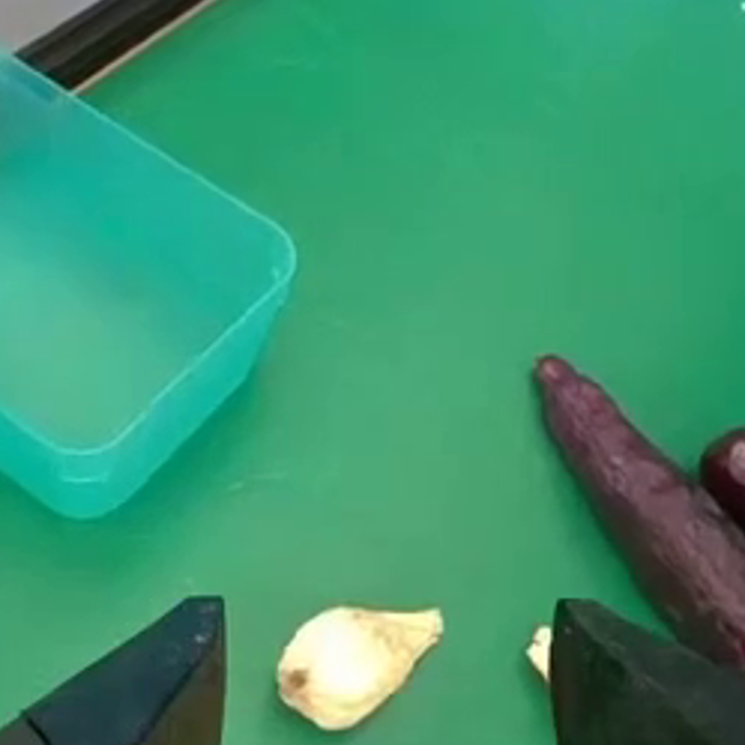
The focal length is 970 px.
need width of the garlic bulb at [357, 647]
0.047 meters.

Let me know the depth of the translucent teal bin at [16, 261].
0.406 meters.

Estimate how far from the lens the garlic bulb at [357, 647] is.
0.318 meters.

